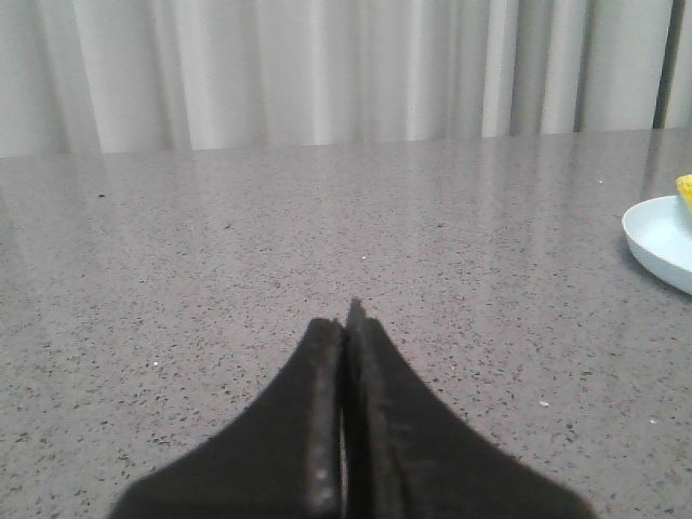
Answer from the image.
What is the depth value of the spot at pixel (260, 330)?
30.3 cm.
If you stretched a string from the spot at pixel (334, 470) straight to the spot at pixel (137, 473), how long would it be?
18.3 cm.
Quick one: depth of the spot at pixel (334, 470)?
6.6 cm.
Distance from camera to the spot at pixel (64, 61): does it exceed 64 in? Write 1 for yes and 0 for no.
0
